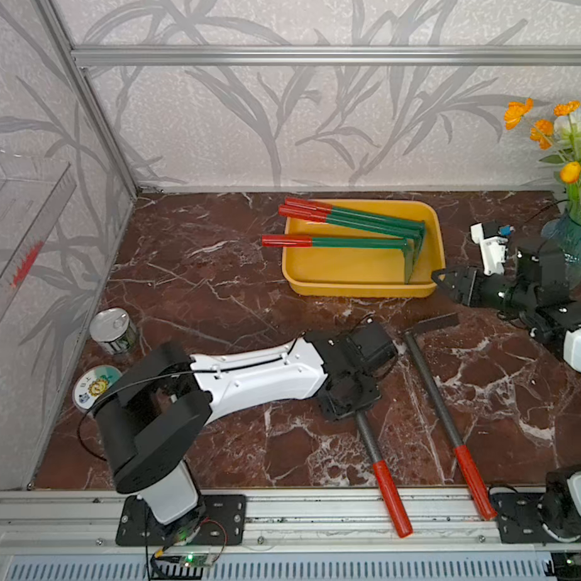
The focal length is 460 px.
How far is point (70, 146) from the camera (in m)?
1.000
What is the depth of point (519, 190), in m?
1.263
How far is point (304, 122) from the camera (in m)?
1.122
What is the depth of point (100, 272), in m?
1.124
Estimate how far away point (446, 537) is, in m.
0.741
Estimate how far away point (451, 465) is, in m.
0.806
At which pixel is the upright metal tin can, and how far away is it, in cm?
(112, 327), 91.5 cm
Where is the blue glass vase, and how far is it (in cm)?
(575, 236), 92.9 cm
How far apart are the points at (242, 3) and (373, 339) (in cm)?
68.6
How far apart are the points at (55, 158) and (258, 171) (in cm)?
46.9
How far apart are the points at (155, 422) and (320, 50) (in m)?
0.776
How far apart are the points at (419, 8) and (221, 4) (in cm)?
38.9
